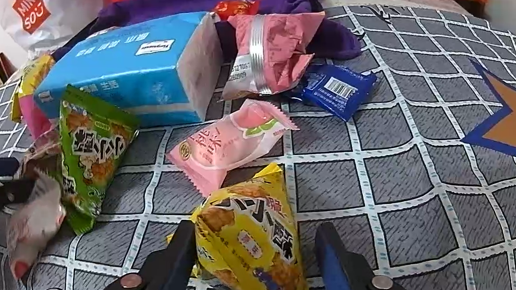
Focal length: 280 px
If the blue packet at column 335, row 88 tows the blue tissue pack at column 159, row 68 behind it, which way is the pair heading in the image, left or right?
right

Printed on a clear overhead transparency and flipped over, which side of the blue packet at column 335, row 88 would the blue tissue pack show up on, right or left?
right

